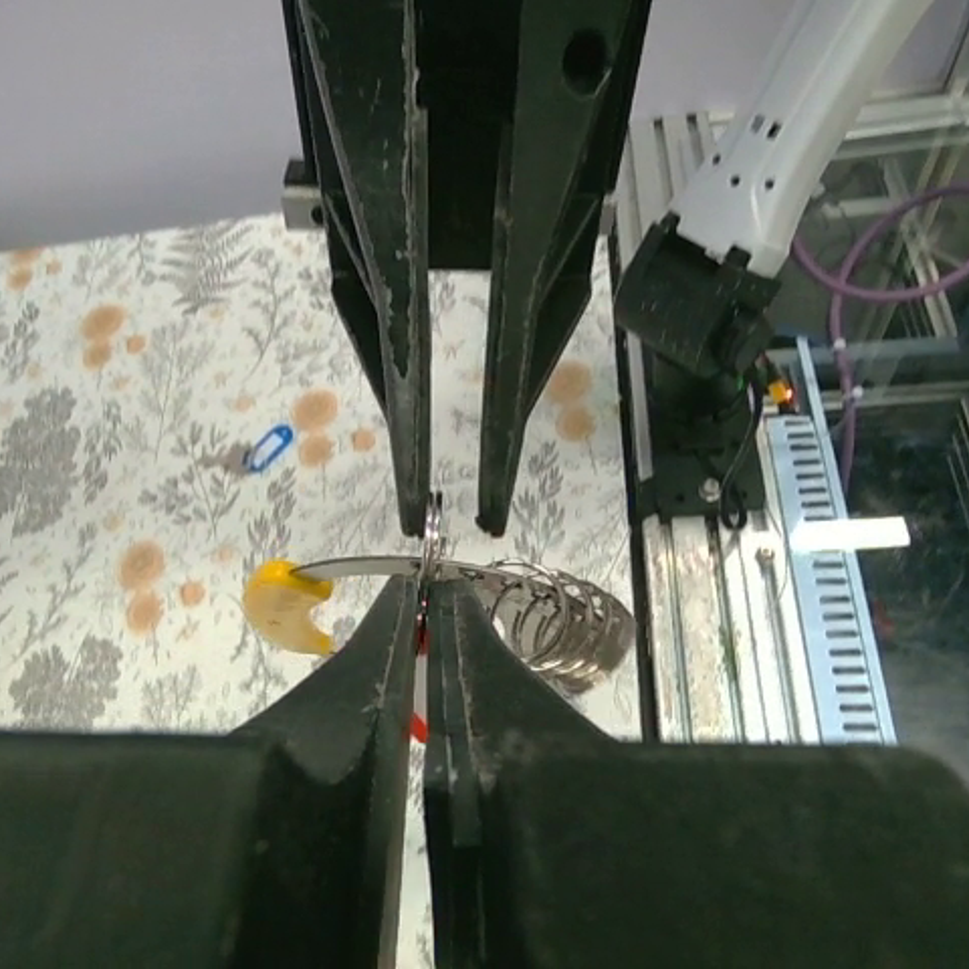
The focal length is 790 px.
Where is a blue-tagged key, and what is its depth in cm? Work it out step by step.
Location: (275, 443)
Opposite edges: (246, 468), (289, 429)
Size in the image = √((289 − 246)² + (468 − 429)²) = 58 px
Physical size ≈ 4.7 cm
Distance = focal length × physical size / size in the image = 790 × 4.7 / 58 = 64.0 cm
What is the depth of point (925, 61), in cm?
65.6
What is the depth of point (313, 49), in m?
0.128
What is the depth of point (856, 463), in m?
0.522
